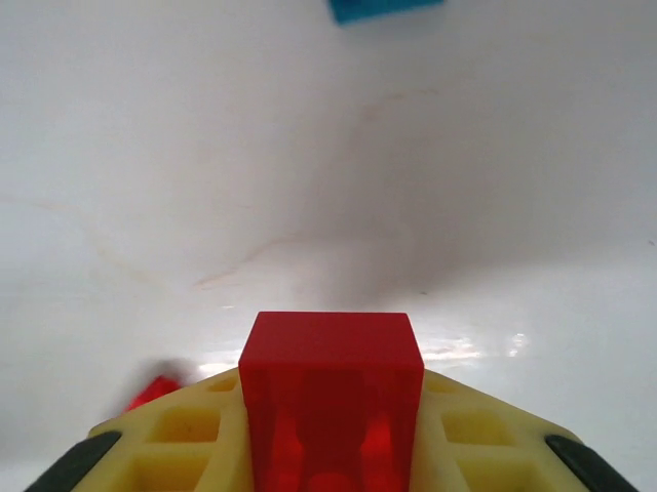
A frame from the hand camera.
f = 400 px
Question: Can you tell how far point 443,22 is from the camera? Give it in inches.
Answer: Approximately 4.5in

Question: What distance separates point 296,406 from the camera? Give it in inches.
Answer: Approximately 2.8in

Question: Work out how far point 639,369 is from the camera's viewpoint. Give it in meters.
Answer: Approximately 0.127m

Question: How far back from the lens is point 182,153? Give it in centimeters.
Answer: Approximately 13.3cm

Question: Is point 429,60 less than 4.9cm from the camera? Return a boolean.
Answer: False

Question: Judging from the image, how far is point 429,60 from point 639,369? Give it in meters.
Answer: Approximately 0.116m

